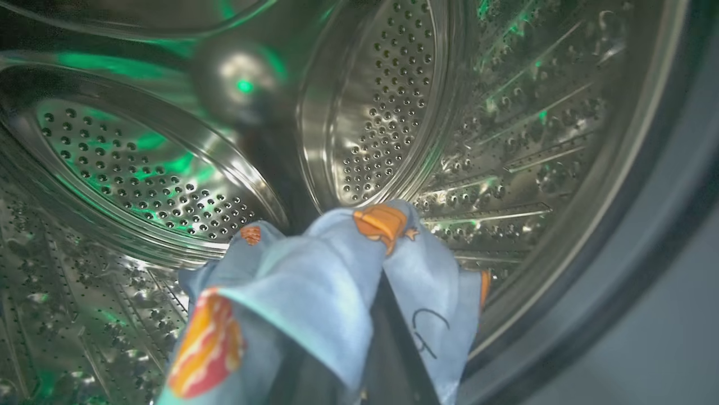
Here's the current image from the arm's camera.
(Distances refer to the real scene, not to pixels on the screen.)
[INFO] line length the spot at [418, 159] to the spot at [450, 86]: 87 mm
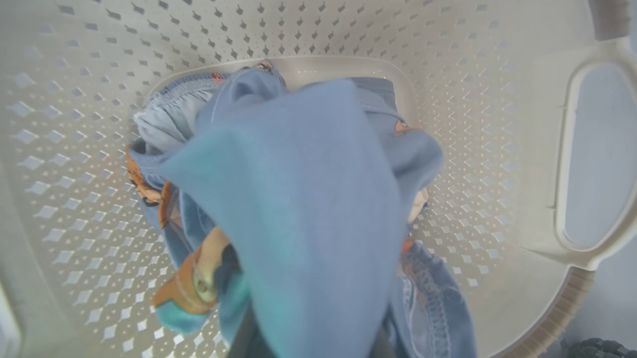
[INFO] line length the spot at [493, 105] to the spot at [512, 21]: 49 mm
